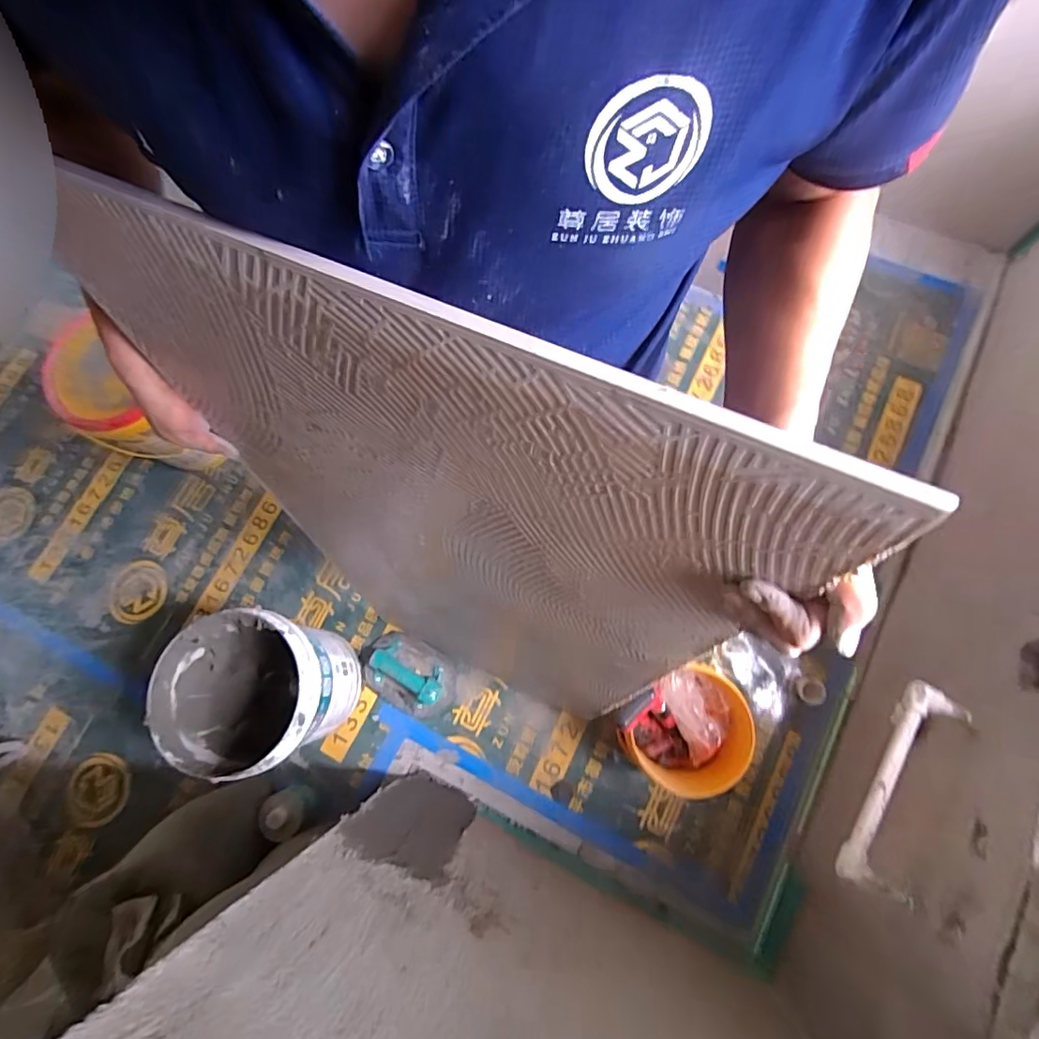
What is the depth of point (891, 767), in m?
0.86
